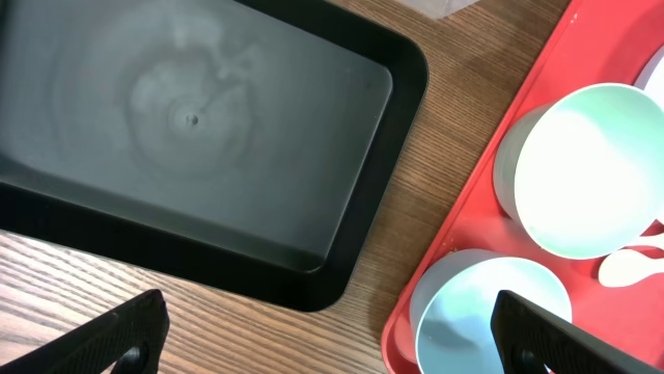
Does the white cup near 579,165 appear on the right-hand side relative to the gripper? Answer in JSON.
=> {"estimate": true}
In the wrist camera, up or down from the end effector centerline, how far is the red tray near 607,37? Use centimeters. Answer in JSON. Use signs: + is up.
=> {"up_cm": 6.3}
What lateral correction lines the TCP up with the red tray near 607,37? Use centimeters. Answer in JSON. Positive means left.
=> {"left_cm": -21.0}
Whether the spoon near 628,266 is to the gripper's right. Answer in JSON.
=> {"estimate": true}
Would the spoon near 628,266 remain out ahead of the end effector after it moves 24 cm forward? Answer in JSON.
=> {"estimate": false}
